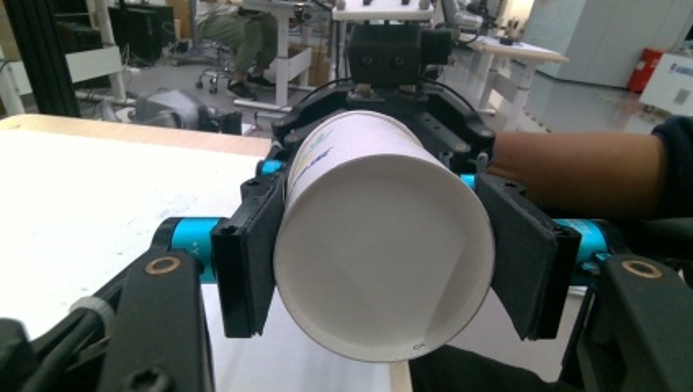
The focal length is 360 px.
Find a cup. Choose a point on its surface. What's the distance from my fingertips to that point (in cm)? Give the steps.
Where the fingertips would meet: at (376, 219), depth ~ 11.4 cm
Cup: at (384, 245), depth ~ 8.8 cm
Forward = object depth - fingertip depth = 8.8 - 11.4 = -2.6 cm
Right of the fingertips ~ 0.0 cm
Down from the fingertips ~ 0.5 cm
Distance = sqrt(forward**2 + right**2 + down**2) = sqrt((-2.6)**2 + 0.0**2 + 0.5**2) = 2.6 cm
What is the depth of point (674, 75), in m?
3.728
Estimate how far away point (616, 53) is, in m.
4.394
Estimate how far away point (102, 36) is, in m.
2.324
